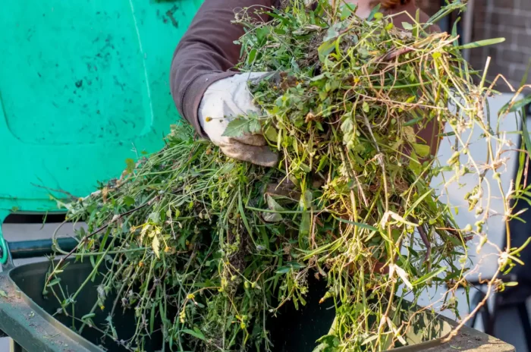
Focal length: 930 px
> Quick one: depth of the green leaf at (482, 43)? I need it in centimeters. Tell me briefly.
Roughly 115 cm from the viewpoint.
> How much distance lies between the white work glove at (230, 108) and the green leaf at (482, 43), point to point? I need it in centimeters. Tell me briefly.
Approximately 37 cm.
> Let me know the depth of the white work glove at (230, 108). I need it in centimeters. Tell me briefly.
Around 133 cm.
